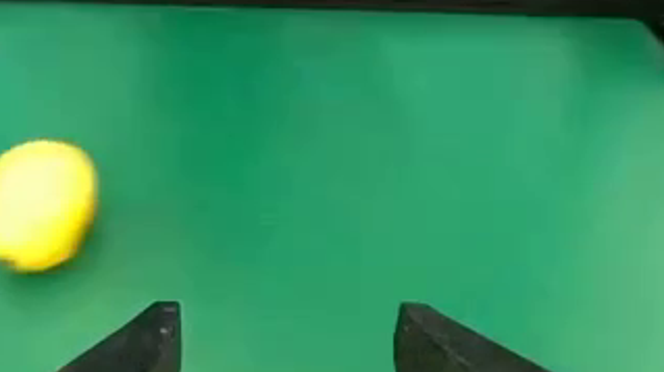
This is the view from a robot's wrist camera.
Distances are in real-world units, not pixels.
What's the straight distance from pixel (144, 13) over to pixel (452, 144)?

0.251 m

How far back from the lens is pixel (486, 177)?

0.403 m

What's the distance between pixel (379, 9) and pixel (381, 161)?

0.173 m

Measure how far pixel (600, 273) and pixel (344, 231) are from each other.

0.129 m

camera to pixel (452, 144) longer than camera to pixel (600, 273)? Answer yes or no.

yes

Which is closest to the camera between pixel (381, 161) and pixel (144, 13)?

pixel (381, 161)

